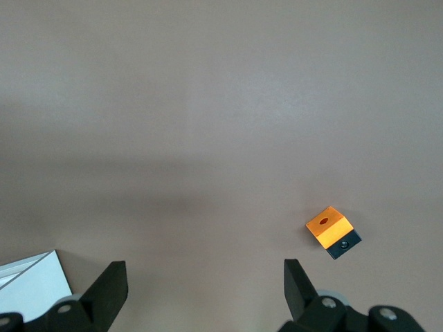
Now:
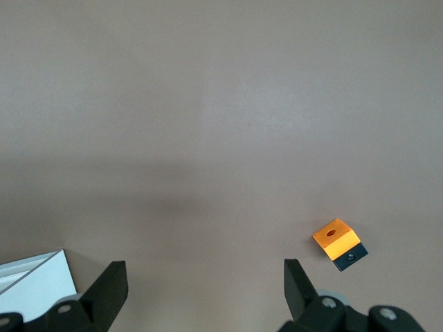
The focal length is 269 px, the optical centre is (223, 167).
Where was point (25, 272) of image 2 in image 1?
[16, 274]
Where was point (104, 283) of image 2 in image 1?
on the gripper
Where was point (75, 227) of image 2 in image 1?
[66, 226]
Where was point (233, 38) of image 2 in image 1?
[215, 26]
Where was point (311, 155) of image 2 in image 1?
[301, 143]
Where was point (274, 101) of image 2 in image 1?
[260, 89]
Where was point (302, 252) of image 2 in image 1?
[296, 242]
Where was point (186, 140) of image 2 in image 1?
[172, 133]
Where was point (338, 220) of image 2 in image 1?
[330, 208]
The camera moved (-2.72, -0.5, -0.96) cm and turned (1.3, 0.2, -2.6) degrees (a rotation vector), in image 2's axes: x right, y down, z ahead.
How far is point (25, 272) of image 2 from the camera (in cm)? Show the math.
Same point in image 1: (16, 274)
Lens distortion: small
With the camera's turn undone = (16, 274) rotated by (-1.3, -0.2, 2.6) degrees = (8, 272)
Disparity in x = 8 - 25 = -17 px
Pixels from centre = 8 - 223 = -215 px
Depth = (focal length * move right - pixels from centre * move ahead) / disparity = (269 * (-2.72) - (-215) * (-0.96)) / (-17) = (-731.68 - 206.4) / (-17) = -938.08 / (-17) = 55.2 cm
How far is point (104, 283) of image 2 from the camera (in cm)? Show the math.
Same point in image 1: it moves with the camera, so can't triangulate
Depth ~ 12.6 cm
